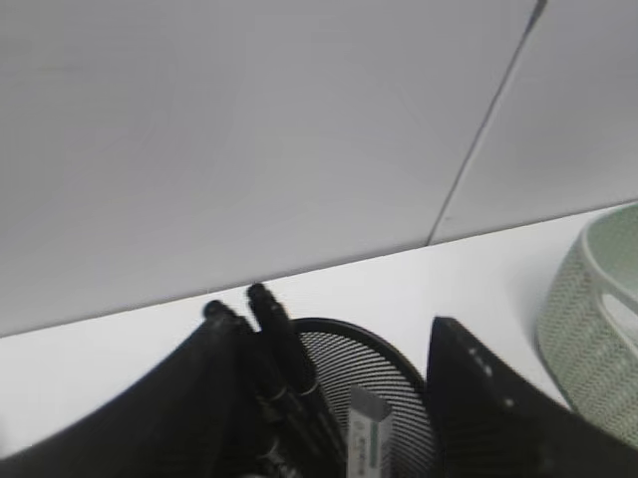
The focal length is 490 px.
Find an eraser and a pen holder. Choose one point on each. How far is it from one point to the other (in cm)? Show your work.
Eraser: at (368, 439), depth ≈ 17.3 cm
Pen holder: at (400, 363), depth ≈ 18.8 cm
Difference across the image ≈ 2.6 cm
Depth difference = 18.8 - 17.3 = 1.5 cm
Straight-line distance = √(difference across the image² + depth difference²) = √(2.6² + 1.5²) = 3.0 cm
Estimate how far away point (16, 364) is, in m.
0.258
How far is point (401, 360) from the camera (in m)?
0.188
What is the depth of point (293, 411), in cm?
17.9
